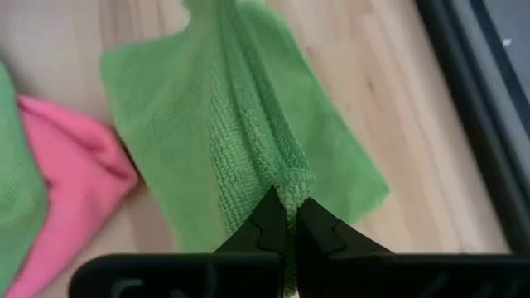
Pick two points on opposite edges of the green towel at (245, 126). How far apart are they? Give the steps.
Real size ≈ 15.2 cm
Edges: (150, 187), (317, 81)
Size in pixels = sqrt((317 - 150)^2 + (187 - 81)^2) = 198 px
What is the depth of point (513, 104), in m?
0.222
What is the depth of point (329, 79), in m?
0.225
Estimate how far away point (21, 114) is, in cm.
18.0
